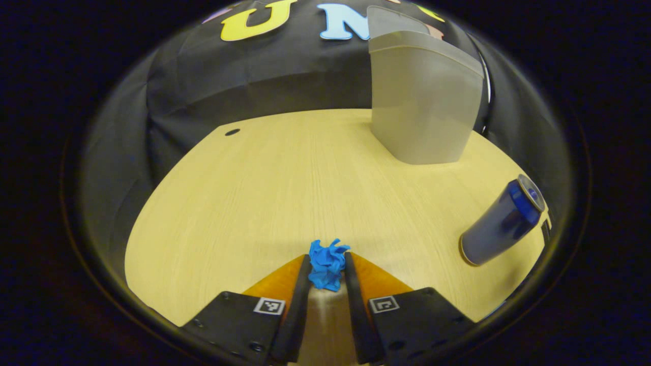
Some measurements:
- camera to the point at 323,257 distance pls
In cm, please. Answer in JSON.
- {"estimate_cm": 13.3}
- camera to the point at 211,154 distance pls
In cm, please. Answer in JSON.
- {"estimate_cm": 34.0}
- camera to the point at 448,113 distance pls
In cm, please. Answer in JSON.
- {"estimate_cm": 17.8}
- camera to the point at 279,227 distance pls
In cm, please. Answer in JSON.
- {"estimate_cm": 18.3}
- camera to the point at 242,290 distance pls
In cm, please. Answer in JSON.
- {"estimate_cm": 12.0}
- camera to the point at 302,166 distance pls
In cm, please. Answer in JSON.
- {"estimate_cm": 27.3}
